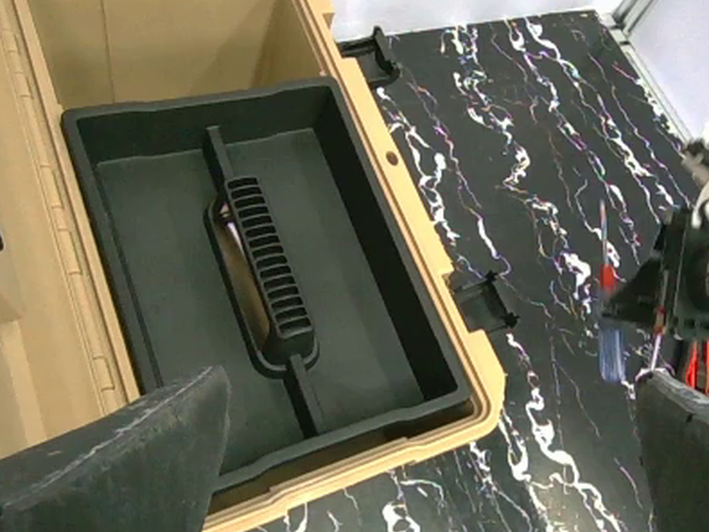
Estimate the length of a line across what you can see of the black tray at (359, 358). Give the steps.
Actual span ~ 20.0 cm
Opposite edges: (117, 310), (397, 225)
Span in pixels = sqrt((397 - 117)**2 + (310 - 225)**2) = 293 px
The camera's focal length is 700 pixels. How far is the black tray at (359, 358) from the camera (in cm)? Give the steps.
Depth = focal length * actual span / span in pixels = 700 * 20.0 / 293 = 47.8 cm
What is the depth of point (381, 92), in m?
0.806
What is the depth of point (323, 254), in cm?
54.3
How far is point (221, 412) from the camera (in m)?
0.148
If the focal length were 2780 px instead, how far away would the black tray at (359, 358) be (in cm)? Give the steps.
Depth = focal length * actual span / span in pixels = 2780 * 20.0 / 293 = 189.8 cm
